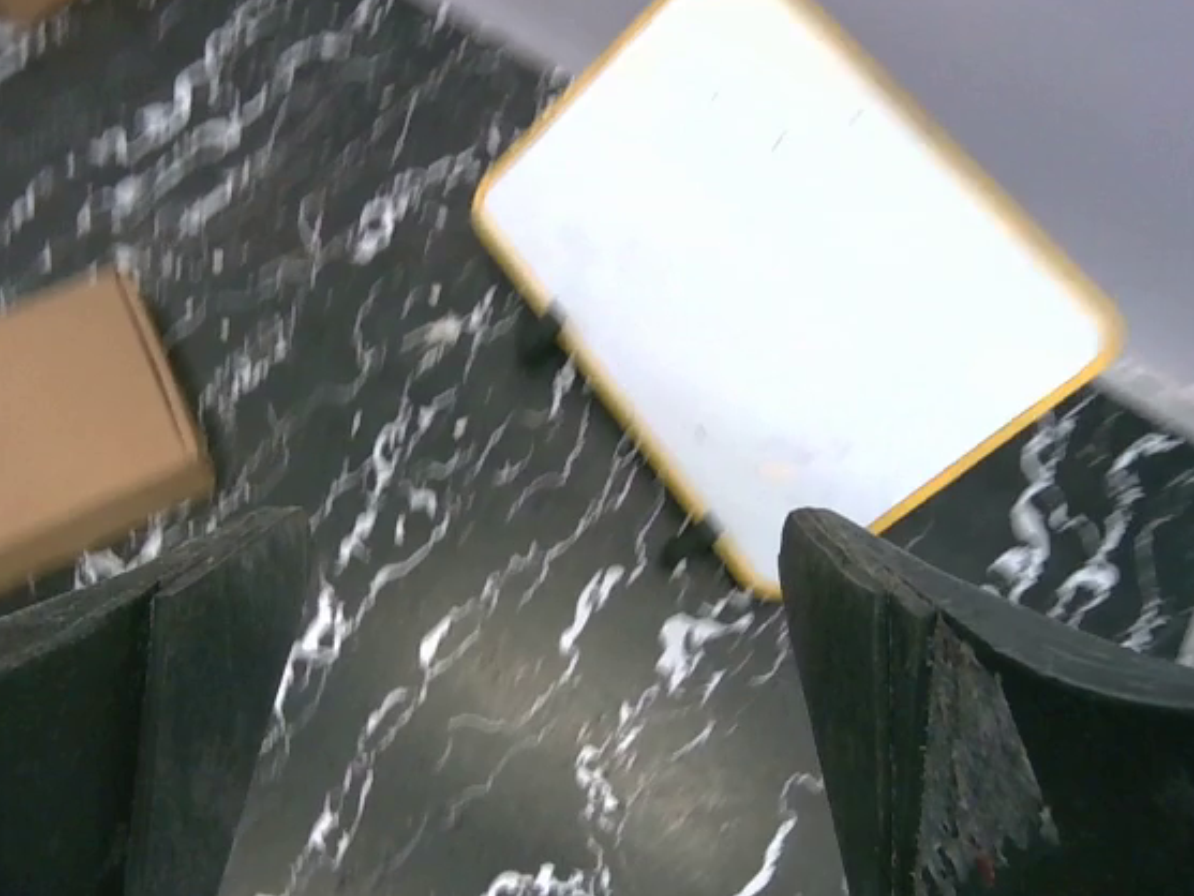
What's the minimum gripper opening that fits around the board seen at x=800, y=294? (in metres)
Close to 0.299 metres.
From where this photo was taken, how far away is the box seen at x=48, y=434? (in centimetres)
The camera is 43.6 centimetres from the box seen at x=48, y=434.
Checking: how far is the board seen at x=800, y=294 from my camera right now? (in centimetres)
Approximately 43.2 centimetres.
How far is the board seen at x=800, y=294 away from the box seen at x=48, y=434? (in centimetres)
My estimate is 39.7 centimetres.
